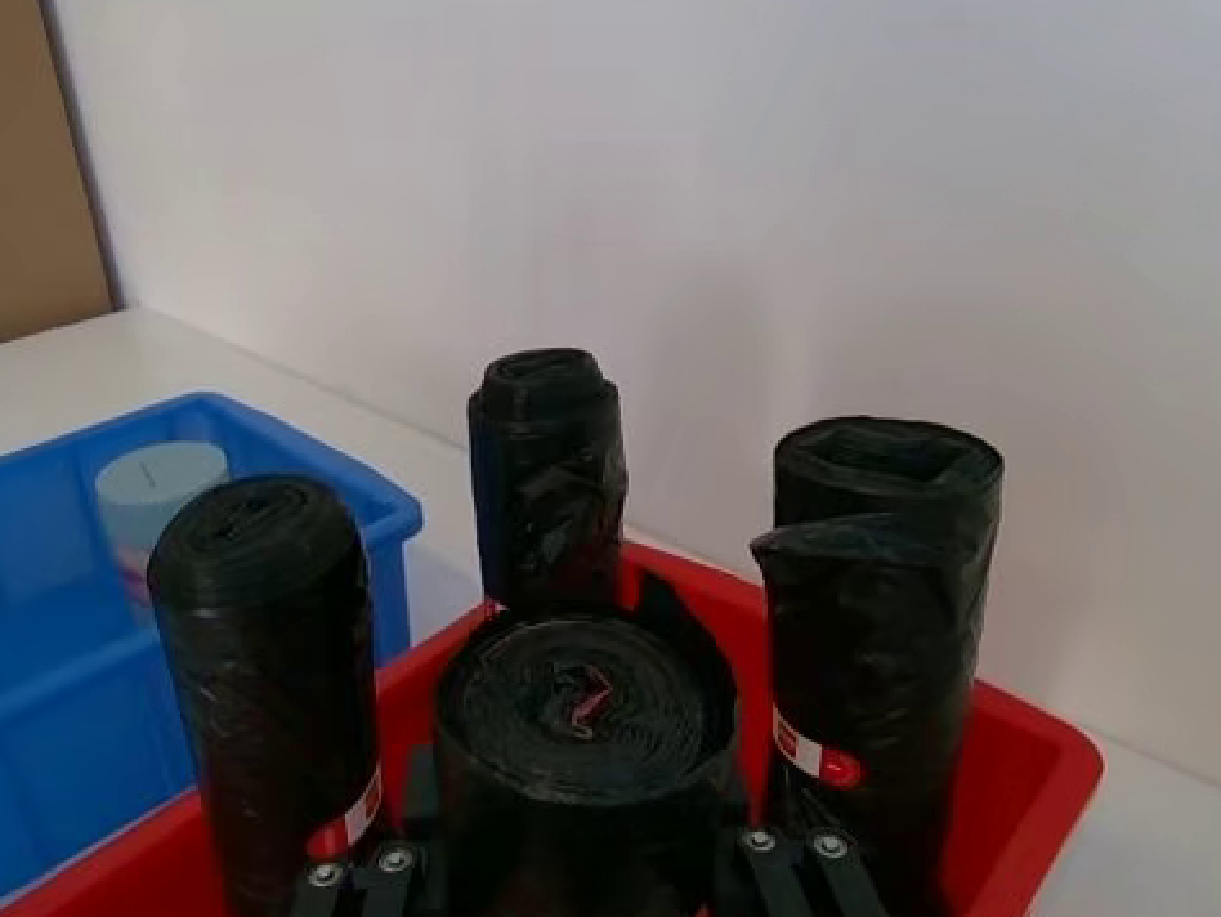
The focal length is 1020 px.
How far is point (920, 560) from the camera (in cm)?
20.4
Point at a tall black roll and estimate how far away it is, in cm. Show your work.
Location: (256, 570)
Endpoints: (193, 749), (371, 708)
Apparent span = sqrt((371 - 193)**2 + (749 - 708)**2) = 183 px
Real span ~ 3.7 cm
Depth = focal length * real span / apparent span = 1020 * 3.7 / 183 = 20.6 cm
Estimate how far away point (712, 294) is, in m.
0.424
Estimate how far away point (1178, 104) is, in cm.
28.4
